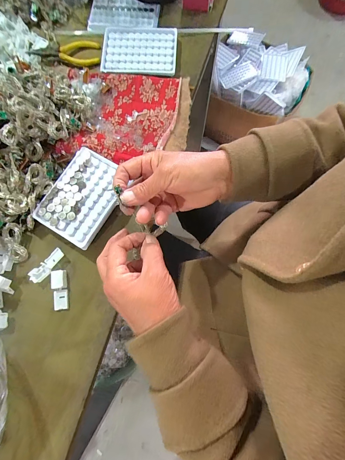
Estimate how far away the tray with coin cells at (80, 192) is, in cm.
34.2
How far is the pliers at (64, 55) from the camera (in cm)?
42.6
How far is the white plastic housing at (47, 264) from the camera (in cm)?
33.9
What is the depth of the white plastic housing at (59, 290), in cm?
33.2
